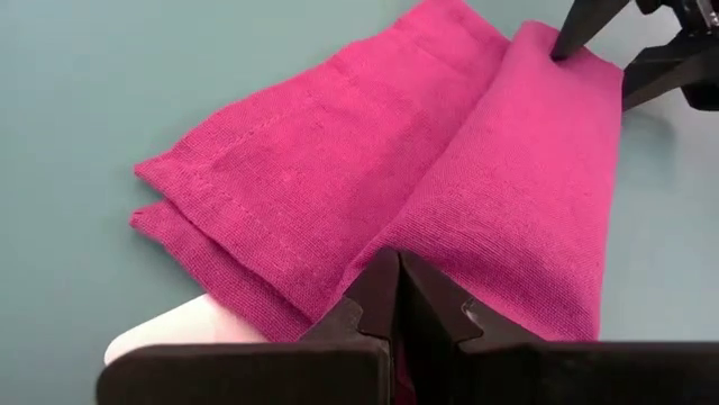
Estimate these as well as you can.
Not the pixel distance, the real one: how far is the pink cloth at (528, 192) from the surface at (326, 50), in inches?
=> Around 4.8 in.
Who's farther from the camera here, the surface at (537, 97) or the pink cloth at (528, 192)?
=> The surface at (537, 97).
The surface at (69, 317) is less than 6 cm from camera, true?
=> No.
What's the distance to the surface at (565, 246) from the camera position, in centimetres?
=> Around 11.7 cm.
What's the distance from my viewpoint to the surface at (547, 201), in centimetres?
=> Around 12.7 cm.
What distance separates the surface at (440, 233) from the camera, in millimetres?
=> Around 109 mm.
